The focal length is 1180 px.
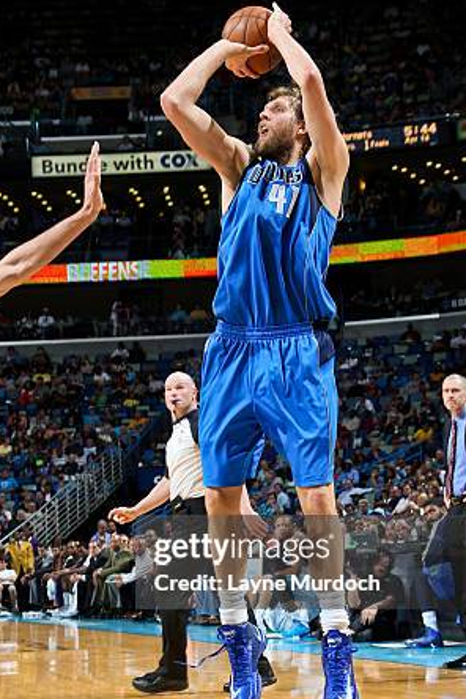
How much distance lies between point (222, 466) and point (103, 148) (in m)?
27.4

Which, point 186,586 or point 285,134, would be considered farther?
point 186,586

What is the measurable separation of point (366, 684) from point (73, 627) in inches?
342

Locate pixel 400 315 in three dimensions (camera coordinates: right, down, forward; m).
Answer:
(4.27, -0.86, 30.21)

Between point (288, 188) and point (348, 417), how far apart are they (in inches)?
881

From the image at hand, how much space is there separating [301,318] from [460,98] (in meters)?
27.2

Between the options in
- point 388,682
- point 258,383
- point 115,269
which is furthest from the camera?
point 115,269

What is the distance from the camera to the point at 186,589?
8628 millimetres

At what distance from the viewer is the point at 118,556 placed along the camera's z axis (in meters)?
17.0

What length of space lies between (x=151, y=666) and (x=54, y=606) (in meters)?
9.68

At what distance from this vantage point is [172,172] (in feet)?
102

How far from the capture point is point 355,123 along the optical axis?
31694mm

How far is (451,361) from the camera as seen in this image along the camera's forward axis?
28.1 m

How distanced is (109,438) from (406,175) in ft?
38.9

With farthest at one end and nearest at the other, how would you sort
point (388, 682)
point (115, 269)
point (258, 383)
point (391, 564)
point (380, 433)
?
point (115, 269) → point (380, 433) → point (391, 564) → point (388, 682) → point (258, 383)

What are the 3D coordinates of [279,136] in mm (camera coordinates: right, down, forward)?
(196, -901, 5034)

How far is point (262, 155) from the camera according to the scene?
5.03m

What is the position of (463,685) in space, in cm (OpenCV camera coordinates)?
(159, 232, 807)

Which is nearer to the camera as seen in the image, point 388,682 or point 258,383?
point 258,383

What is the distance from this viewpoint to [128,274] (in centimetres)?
3152

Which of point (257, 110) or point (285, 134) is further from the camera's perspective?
point (257, 110)

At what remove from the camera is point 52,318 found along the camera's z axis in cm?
3326

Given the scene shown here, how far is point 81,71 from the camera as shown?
116 feet
